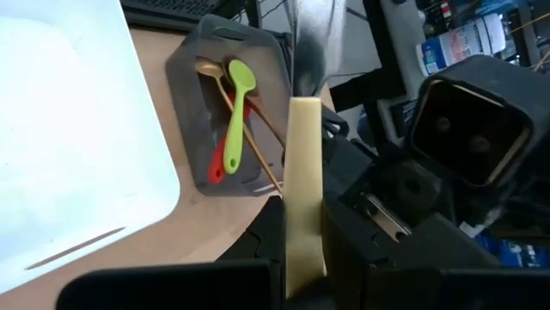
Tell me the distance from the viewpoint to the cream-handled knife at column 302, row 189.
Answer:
about 95 mm
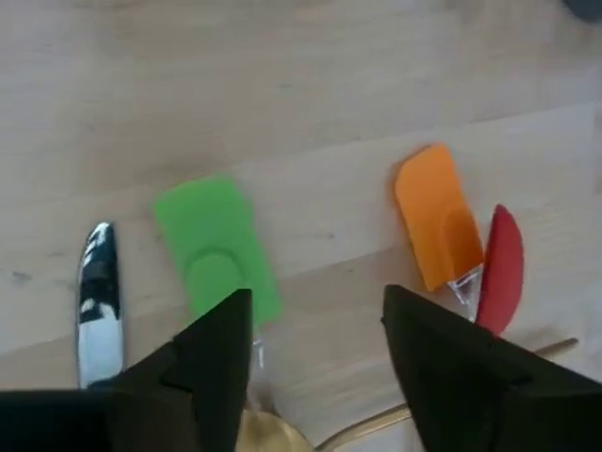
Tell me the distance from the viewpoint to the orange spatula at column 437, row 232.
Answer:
about 178 mm
